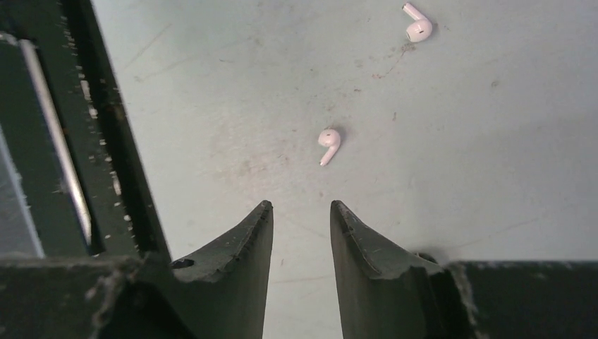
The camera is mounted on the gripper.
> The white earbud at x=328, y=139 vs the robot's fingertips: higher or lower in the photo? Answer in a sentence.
In the photo, the white earbud at x=328, y=139 appears higher than the robot's fingertips.
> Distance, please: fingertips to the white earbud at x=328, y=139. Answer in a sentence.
It measures 11.1 centimetres.
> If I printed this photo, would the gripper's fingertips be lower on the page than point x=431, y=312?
No.
